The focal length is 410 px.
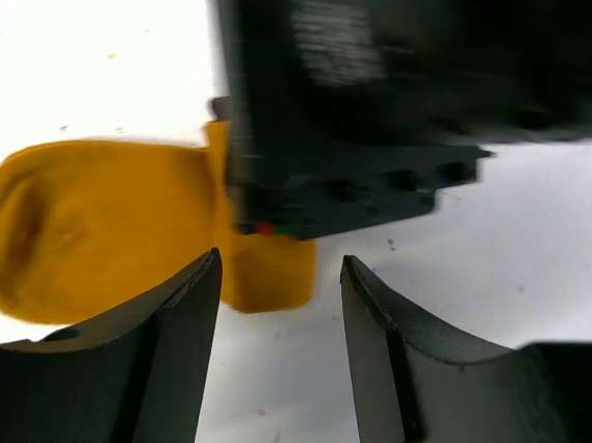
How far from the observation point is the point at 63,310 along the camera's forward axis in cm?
18.2

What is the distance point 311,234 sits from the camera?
0.106 m

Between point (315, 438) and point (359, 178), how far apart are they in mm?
147

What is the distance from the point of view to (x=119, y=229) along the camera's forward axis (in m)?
0.190

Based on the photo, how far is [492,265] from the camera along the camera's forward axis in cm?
21.5

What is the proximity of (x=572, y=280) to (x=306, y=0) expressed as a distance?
22.4 centimetres

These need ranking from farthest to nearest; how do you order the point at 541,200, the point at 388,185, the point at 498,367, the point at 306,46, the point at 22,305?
the point at 541,200 > the point at 22,305 > the point at 388,185 > the point at 306,46 > the point at 498,367

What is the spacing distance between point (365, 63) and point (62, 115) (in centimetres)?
18.3

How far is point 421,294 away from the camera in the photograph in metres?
0.209

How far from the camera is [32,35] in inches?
7.80

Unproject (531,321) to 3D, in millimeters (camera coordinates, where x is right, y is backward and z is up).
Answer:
(125, -215, -53)

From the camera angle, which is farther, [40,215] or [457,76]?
[40,215]

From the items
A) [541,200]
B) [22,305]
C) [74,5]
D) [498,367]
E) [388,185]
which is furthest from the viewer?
[541,200]

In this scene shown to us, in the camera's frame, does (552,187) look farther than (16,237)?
Yes

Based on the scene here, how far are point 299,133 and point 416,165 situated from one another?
37 millimetres

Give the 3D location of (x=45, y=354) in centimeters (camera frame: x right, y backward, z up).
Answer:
(-3.0, -4.9, -1.6)

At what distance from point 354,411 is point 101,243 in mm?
144

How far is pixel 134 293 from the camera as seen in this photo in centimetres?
18.8

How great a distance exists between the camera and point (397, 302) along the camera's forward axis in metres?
0.098

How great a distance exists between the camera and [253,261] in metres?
0.189

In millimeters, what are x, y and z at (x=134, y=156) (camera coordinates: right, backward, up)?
(-76, -192, 31)

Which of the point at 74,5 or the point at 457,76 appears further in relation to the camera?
the point at 74,5
